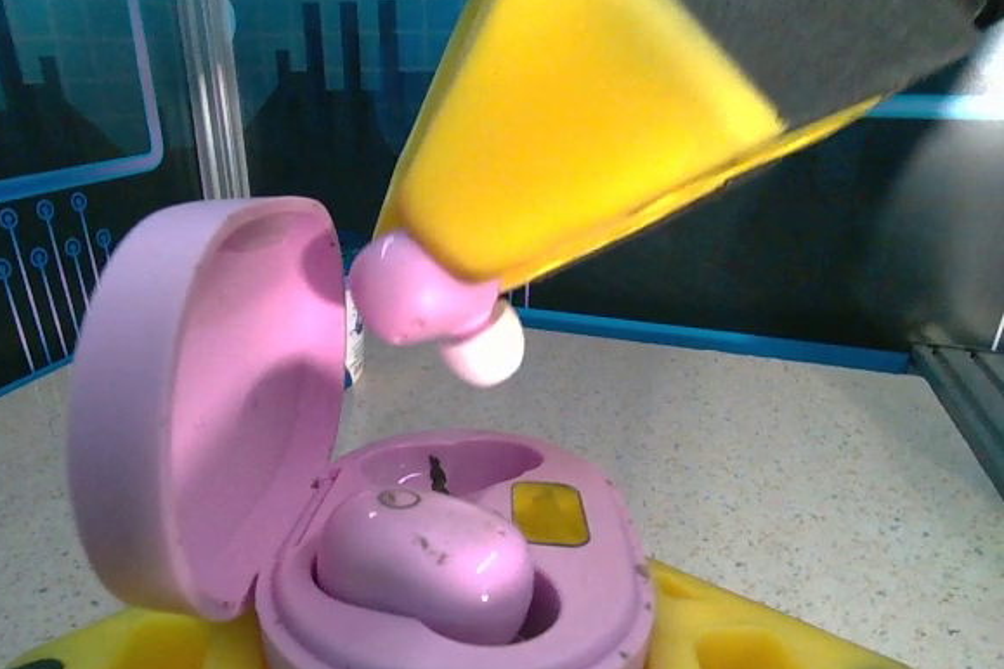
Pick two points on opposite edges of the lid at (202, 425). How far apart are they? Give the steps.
Physical span ≈ 3.6 cm
Edges: (184, 611), (225, 200)
Span in the image = √((225 − 184)² + (611 − 200)²) = 413 px
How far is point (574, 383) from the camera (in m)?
0.550
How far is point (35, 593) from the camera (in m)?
0.339
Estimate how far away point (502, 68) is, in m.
0.070
